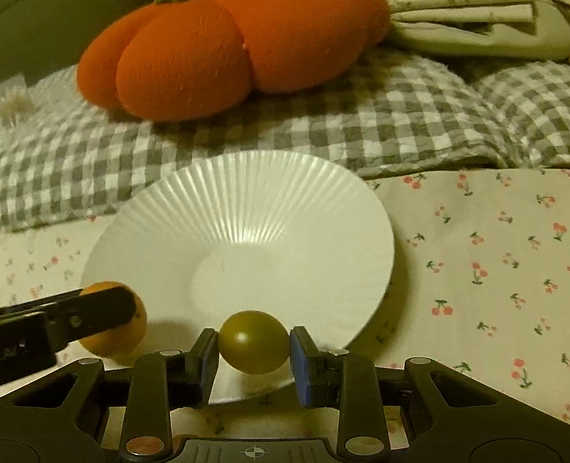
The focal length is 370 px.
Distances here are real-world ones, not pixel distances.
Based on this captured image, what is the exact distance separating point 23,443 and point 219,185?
0.269 metres

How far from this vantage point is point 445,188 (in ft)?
0.902

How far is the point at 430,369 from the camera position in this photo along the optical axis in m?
0.085

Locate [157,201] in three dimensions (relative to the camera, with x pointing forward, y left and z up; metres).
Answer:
(0.293, 0.103, 0.025)

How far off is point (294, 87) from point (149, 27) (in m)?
0.153

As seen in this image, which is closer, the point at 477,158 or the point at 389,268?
the point at 389,268

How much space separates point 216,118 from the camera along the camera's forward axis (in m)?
0.346

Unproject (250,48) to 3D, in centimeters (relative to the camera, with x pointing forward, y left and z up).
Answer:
(28.4, 2.6, 15.2)

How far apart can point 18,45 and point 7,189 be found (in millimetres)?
682

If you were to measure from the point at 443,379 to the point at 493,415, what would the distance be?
20 mm

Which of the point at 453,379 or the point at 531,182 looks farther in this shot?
the point at 531,182

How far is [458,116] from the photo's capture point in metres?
0.308

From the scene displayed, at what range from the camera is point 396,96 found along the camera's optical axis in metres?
0.333

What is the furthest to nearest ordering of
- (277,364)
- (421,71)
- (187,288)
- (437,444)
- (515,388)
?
(421,71), (187,288), (515,388), (277,364), (437,444)

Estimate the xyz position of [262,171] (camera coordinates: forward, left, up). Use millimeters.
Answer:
(300, 17, 48)

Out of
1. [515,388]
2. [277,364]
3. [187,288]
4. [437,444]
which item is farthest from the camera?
[187,288]

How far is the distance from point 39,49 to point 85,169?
68.4 cm

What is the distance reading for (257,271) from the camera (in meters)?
0.264

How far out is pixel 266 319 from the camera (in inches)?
5.67

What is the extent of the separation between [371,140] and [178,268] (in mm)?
190

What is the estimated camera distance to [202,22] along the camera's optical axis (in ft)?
0.933

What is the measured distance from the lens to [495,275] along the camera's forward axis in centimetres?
22.9

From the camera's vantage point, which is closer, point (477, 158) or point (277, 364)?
point (277, 364)
